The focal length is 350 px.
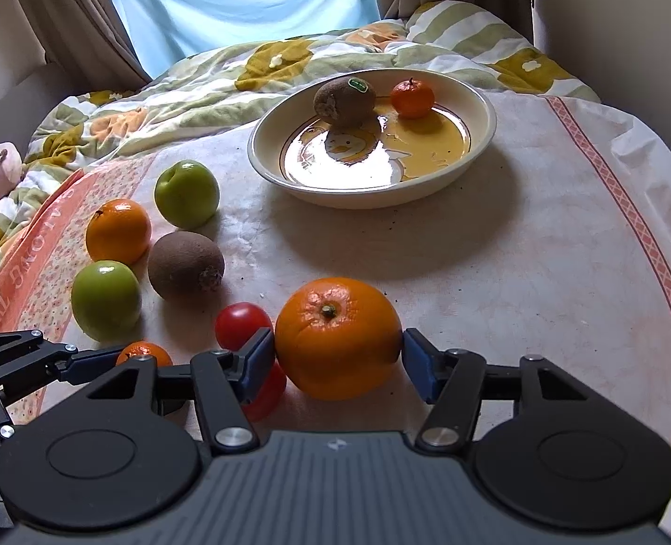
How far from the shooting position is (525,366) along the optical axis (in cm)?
8.3

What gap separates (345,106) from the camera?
0.272 metres

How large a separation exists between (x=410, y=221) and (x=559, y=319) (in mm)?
113

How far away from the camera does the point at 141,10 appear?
1.089 m

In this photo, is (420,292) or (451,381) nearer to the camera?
(451,381)

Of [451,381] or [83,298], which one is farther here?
[83,298]

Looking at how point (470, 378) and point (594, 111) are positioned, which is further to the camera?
point (594, 111)

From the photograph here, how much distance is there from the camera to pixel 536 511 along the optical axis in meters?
0.036

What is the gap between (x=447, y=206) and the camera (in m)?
0.226

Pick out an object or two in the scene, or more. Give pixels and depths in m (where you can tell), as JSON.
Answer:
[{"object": "mandarin", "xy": [412, 97], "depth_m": 0.271}, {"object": "kiwi", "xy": [344, 100], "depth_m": 0.270}, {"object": "quilt", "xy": [189, 95], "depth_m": 0.918}, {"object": "cream bowl", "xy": [480, 119]}]

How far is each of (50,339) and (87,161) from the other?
3.068ft

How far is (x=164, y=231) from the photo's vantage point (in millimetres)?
277

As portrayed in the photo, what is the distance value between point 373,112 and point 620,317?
0.270 m

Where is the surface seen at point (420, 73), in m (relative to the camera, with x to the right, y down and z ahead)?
(0.083, -0.189, 0.290)

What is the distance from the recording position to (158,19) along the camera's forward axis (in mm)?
1140

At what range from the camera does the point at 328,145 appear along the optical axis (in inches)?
11.36

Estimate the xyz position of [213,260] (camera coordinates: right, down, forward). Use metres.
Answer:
(-0.074, -0.007, 0.205)

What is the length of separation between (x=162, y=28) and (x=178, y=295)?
166.2cm
